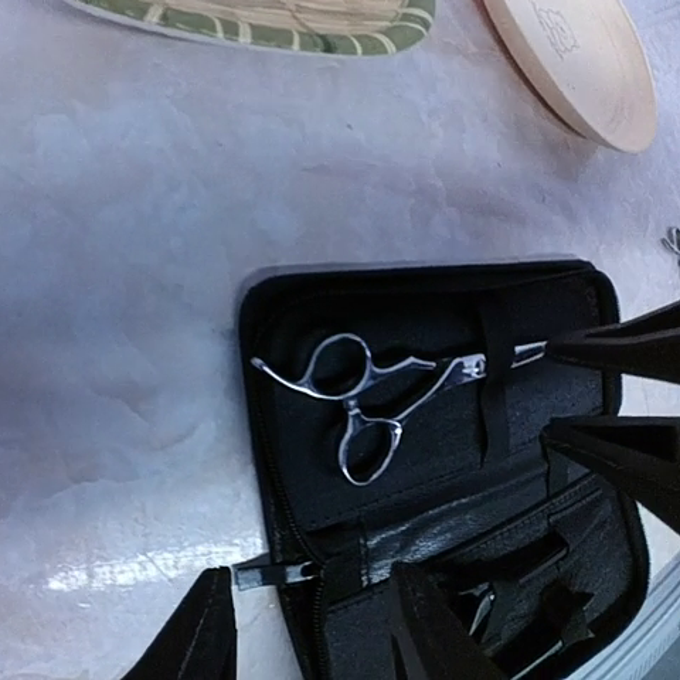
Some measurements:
The side offset from the fingertips to the scissors at (x=462, y=369) works out to 6 cm right.
Lining my fingers up with the round wooden plate at (x=578, y=50) takes a sideways move of 19 cm right.
The axial distance from the jaws to the scissors at (x=462, y=369) is 11 cm.
